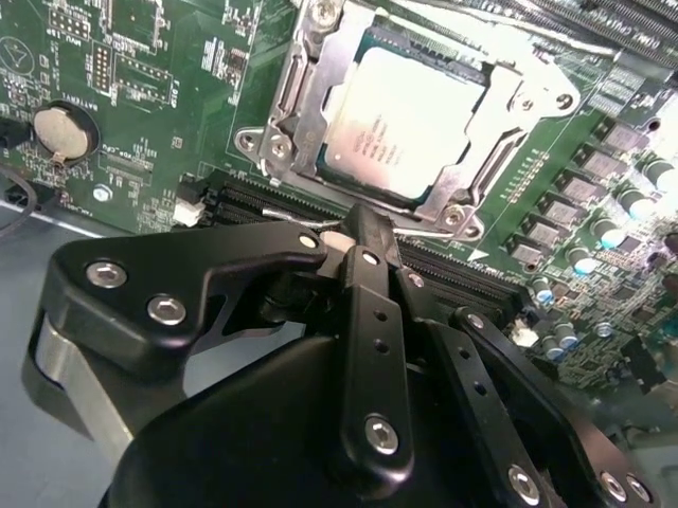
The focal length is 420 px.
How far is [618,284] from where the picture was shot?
0.179 m

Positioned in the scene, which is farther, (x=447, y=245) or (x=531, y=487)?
(x=447, y=245)

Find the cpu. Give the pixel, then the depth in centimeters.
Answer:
[408, 121], 13.9 centimeters

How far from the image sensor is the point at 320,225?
0.169 metres

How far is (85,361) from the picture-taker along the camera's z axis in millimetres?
65

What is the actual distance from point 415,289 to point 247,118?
87mm

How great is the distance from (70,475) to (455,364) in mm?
110

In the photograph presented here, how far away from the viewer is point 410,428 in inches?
2.61

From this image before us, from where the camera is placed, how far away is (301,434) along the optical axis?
6.6cm

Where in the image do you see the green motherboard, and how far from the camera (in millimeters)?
[139, 64], 144 millimeters

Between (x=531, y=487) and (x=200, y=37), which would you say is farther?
(x=200, y=37)

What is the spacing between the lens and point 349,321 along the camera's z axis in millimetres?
86

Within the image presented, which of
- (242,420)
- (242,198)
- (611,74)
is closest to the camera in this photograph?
(242,420)

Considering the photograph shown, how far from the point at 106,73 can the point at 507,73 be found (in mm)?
137

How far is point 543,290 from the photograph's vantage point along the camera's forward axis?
17.5cm

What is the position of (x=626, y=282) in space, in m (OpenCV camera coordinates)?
(0.124, 0.013, 0.178)

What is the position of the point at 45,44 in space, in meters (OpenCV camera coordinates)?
(-0.101, -0.072, 0.144)

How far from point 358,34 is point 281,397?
107mm

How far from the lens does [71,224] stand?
0.182m
